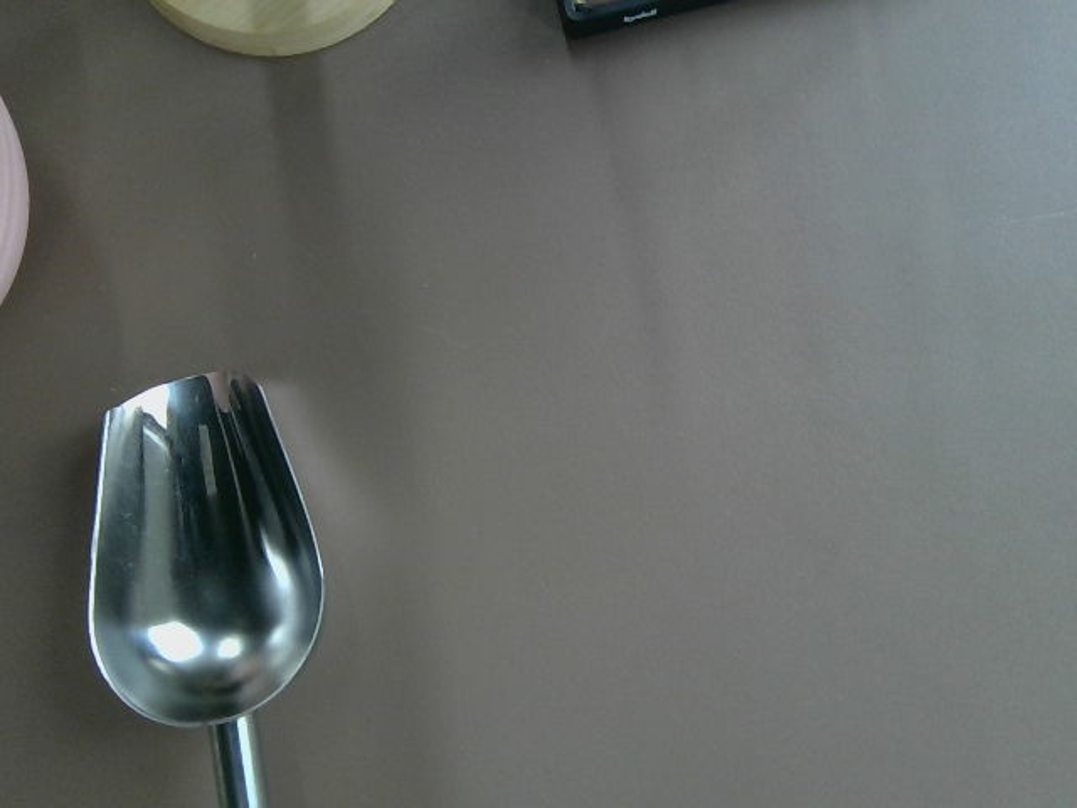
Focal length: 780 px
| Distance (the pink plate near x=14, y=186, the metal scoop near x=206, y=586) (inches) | 7.0 |
